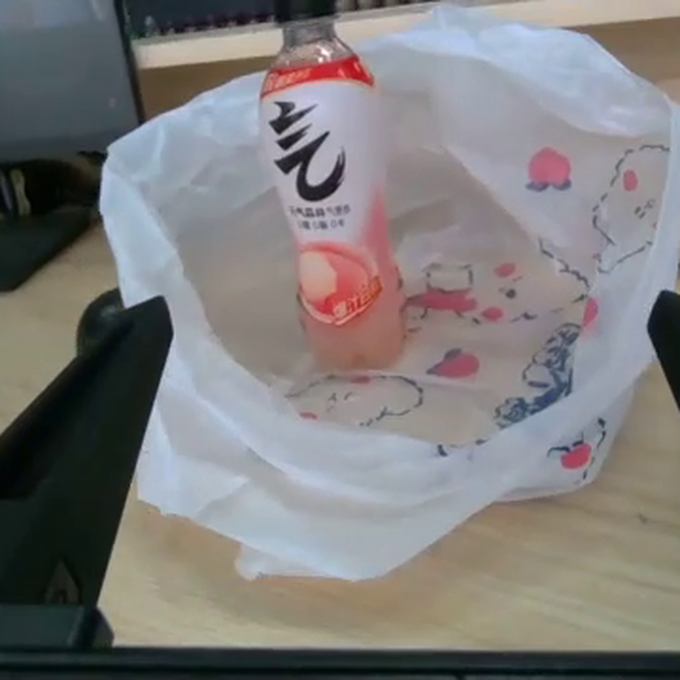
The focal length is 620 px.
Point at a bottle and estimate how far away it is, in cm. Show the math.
Pixel: (320, 102)
Endpoints: (278, 191), (383, 176)
Span in the image = √((383 − 278)² + (191 − 176)²) = 106 px
Actual span ≈ 5.5 cm
Depth = focal length × actual span ÷ span in the image = 620 × 5.5 ÷ 106 = 32.2 cm
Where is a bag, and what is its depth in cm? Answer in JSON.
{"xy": [331, 469], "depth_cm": 27.4}
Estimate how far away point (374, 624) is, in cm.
23.8
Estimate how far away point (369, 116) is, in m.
0.306
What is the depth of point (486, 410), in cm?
33.5
